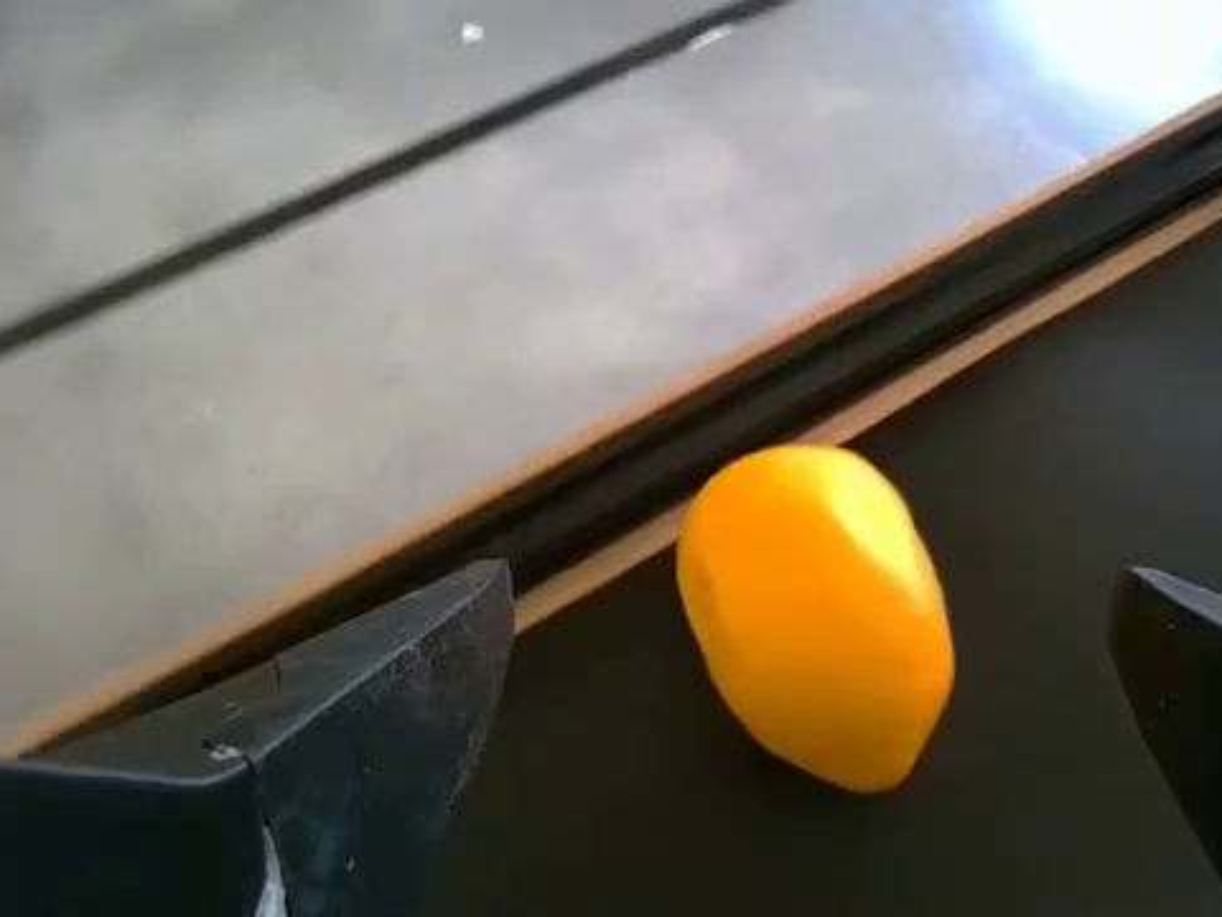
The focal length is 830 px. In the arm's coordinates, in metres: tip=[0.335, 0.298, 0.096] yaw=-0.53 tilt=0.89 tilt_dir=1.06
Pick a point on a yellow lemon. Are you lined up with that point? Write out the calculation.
Yellow lemon: pixel (808, 587)
Spot straight below the gripper: (778, 730)
Error right in the image ~ 0.006 m
Error up in the image ~ 0.025 m
Image right, in the arm's axes = (cos(yaw), sin(yaw)) = (cos(-0.53), sin(-0.53)) = (0.863, -0.506)
Image up, in the arm's axes = (-sin(yaw), cos(yaw)) = (0.506, 0.863)
Move = error right * image right + error up * image up = 0.006 * (0.863, -0.506) + 0.025 * (0.506, 0.863) = (0.018, 0.019) m
Target = tip + move = (0.335, 0.298) + (0.018, 0.019) = (0.353, 0.317) m
Distance to move = sqrt(0.018**2 + 0.019**2) = 0.026 m
Lined up (within 0.02 m)? 0.026 >= 0.02, so no
